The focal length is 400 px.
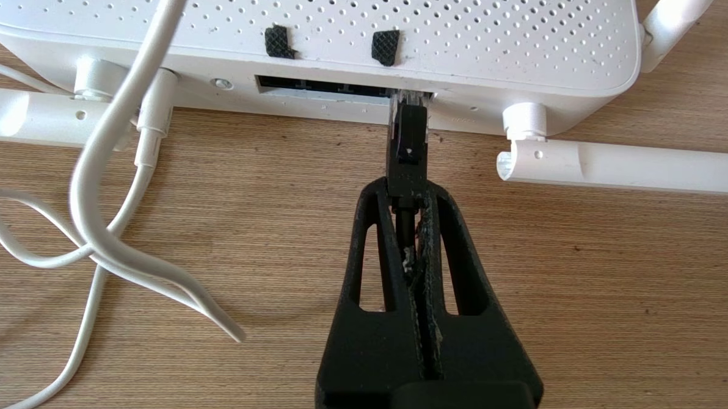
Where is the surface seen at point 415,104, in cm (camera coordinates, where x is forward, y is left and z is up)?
(12.3, -1.6, 3.1)

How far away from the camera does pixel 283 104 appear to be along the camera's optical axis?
136 millimetres

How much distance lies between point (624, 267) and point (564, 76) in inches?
3.09

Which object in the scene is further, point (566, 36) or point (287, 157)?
point (287, 157)

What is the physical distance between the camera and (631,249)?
0.488 feet

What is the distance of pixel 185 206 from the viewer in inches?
5.35

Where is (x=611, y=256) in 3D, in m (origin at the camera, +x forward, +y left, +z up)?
(0.147, -0.094, -0.020)

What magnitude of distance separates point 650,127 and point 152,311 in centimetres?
20.2

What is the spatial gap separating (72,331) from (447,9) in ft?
0.503

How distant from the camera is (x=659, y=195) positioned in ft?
0.511

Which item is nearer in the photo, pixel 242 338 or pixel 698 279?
pixel 242 338

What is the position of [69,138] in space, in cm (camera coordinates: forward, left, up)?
(11.4, 8.4, 1.9)

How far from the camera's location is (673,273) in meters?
0.148

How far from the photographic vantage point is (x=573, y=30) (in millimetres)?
122

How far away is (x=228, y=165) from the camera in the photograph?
0.141 meters

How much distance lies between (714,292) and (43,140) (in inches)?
9.22

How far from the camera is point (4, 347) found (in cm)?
12.1

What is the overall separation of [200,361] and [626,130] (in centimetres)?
18.3

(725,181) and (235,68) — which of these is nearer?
(235,68)

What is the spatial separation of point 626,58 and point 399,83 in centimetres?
7.3

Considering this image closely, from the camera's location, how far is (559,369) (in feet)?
0.445
